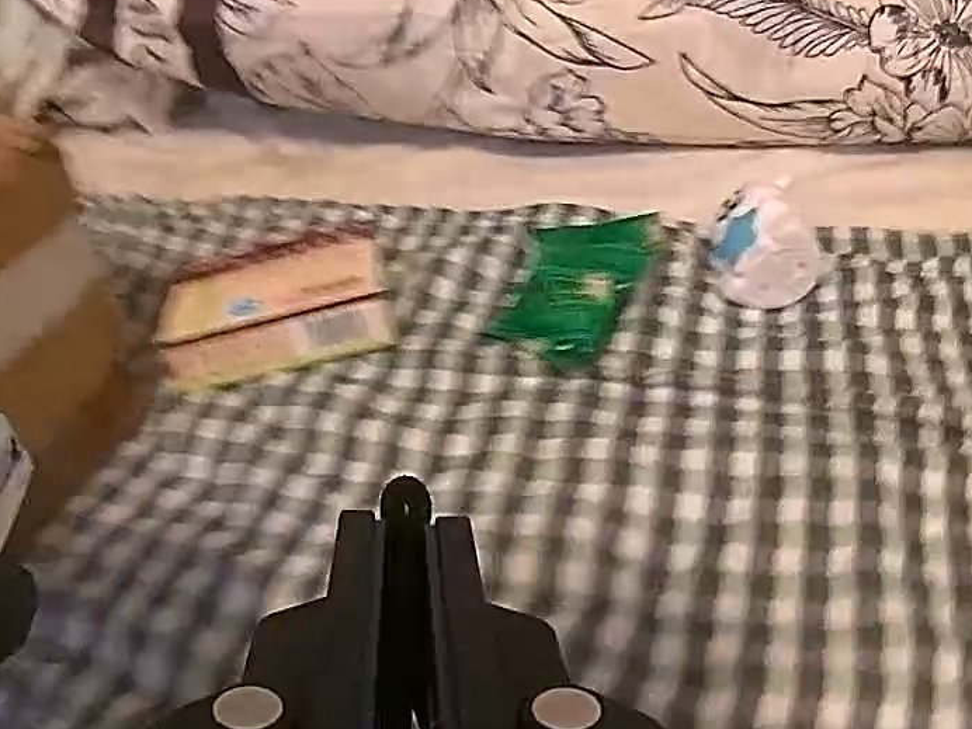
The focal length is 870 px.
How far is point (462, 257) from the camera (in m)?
0.428
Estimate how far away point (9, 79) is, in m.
0.671
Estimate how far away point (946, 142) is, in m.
0.438
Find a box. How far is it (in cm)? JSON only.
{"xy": [304, 301], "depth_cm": 38.1}
